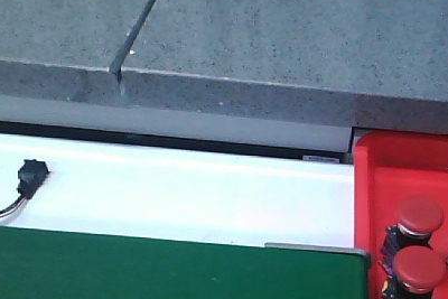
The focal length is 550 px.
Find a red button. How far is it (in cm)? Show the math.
Location: (419, 269)
Edge pixels: (401, 250), (435, 284)
Span in pixels = √((435 − 401)² + (284 − 250)²) = 48 px
True span ≈ 3.5 cm
Distance = focal length × true span ÷ span in pixels = 550 × 3.5 ÷ 48 = 40.1 cm
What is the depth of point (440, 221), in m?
0.422
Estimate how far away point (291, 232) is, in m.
0.508
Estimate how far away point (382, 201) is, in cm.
53.7
